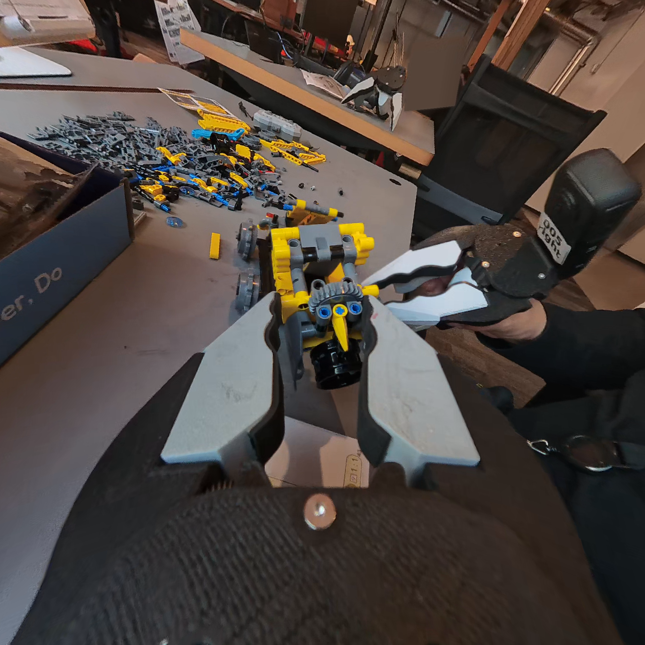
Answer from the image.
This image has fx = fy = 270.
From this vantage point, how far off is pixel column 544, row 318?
27.1 cm.
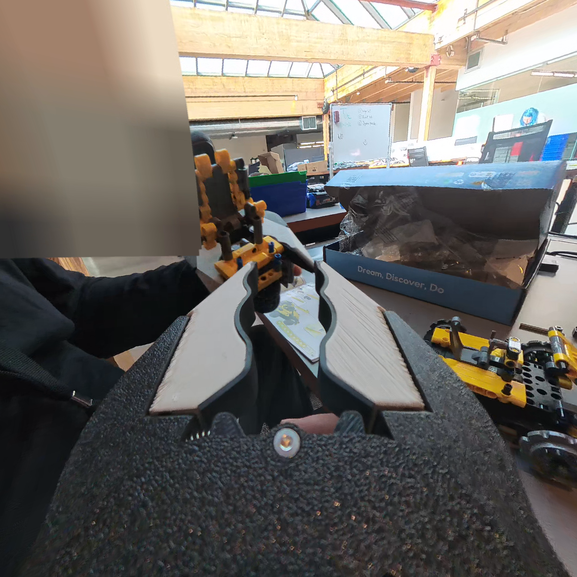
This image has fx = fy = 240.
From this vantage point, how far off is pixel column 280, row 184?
75.3 cm.
